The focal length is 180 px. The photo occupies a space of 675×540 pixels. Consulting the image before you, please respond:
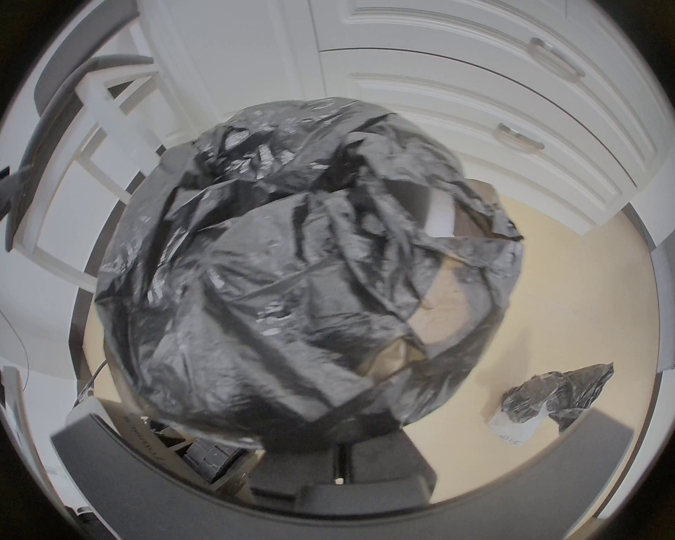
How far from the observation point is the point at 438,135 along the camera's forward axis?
0.292 metres

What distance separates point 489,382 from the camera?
0.217 meters

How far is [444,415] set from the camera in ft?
0.700

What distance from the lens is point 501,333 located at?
242 mm

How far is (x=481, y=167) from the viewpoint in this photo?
31.1cm

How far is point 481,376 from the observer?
0.225 m

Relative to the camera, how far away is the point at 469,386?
22.3 cm
